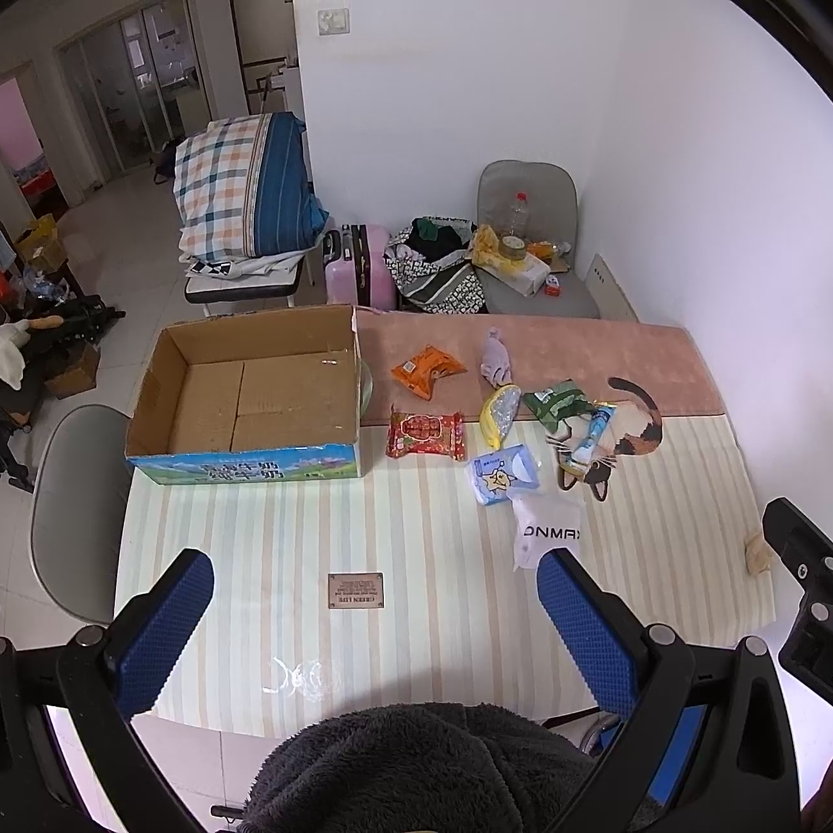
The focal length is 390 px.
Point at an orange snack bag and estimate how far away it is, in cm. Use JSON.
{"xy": [428, 370], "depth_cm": 63.5}
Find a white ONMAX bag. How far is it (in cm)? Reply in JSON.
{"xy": [548, 532], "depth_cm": 48.4}
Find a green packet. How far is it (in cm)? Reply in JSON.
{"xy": [557, 403], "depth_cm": 59.2}
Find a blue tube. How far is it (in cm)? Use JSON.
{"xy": [595, 436], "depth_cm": 58.4}
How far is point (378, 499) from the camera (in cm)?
57.2
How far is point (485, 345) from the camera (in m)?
0.676
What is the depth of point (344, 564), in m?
0.528
